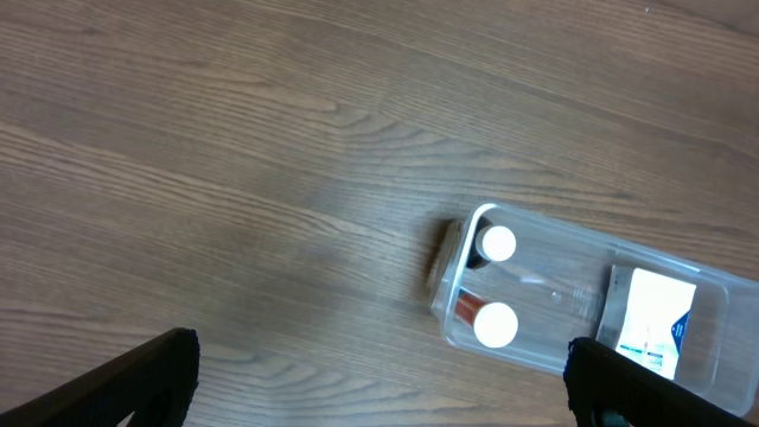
Tell me the along-axis distance from the gripper's tips to the container at (541, 273). Report lengths in centimetres. No need to be exact. -> 30 cm.
What lateral offset separates the container at (541, 273) from the gripper's fingertips (centimetres)? No need to be exact. -> Right: 19 cm.
